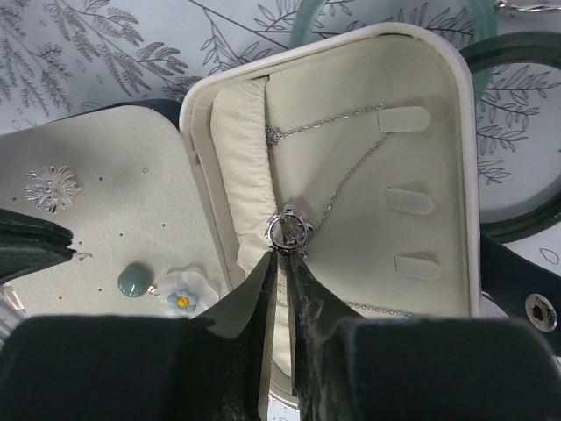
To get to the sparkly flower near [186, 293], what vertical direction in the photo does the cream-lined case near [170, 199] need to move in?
down
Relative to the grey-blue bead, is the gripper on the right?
Yes.
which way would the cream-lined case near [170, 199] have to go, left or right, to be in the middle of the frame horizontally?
right
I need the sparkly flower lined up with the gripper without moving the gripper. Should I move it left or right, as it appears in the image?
right
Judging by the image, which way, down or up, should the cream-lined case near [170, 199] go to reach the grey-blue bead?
down
